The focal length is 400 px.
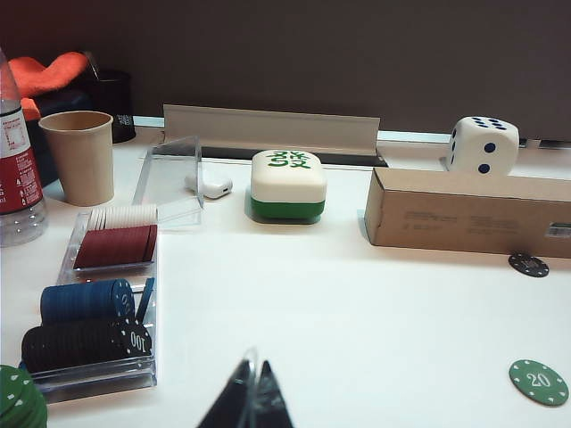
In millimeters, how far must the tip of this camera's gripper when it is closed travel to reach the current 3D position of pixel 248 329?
233

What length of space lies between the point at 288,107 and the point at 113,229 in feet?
1.397

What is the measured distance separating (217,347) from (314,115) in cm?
48.6

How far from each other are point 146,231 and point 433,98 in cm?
55.7

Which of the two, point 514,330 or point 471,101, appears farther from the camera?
point 471,101

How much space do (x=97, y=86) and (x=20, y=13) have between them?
16.9 centimetres

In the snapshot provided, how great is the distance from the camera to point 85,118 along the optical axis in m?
0.464

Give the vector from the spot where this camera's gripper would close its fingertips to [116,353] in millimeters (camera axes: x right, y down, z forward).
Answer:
(-103, 50, 163)

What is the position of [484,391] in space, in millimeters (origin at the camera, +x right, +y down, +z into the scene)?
(133, 123, 283)

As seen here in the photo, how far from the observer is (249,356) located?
0.974ft

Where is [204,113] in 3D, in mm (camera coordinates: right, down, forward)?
(-149, -172, 685)

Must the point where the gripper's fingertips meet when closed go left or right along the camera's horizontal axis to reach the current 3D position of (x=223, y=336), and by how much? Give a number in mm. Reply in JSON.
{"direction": "left", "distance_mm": 44}

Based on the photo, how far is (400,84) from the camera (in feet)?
2.297

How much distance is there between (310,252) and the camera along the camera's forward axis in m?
0.420

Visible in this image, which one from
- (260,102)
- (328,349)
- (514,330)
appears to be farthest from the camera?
(260,102)

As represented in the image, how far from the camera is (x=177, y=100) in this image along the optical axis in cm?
70.4

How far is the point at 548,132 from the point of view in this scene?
2.501ft

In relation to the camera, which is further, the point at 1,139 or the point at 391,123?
the point at 391,123

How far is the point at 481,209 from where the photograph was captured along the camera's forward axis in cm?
42.0

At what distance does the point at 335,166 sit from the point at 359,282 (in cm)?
29.6

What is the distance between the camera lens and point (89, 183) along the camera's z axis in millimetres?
463

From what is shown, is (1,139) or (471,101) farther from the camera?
(471,101)

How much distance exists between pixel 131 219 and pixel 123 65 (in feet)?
1.308

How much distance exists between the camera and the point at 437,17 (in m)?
0.647

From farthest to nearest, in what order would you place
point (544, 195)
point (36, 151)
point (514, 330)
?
point (36, 151) → point (544, 195) → point (514, 330)

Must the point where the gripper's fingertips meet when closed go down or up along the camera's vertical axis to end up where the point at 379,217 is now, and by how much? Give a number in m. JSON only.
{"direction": "up", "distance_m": 0.036}

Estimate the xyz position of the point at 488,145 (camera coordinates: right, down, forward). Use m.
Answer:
(0.283, -0.100, 0.589)
